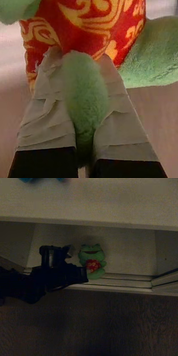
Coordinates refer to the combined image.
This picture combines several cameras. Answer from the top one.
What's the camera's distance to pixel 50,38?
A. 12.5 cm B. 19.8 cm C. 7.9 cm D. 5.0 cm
A
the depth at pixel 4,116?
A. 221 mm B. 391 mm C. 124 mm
B
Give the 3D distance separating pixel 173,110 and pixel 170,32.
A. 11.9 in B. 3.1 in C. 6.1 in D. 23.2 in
D
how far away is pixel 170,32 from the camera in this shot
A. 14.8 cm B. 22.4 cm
A
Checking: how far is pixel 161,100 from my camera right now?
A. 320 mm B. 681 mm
B
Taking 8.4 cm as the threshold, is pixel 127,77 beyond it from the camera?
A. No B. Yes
B
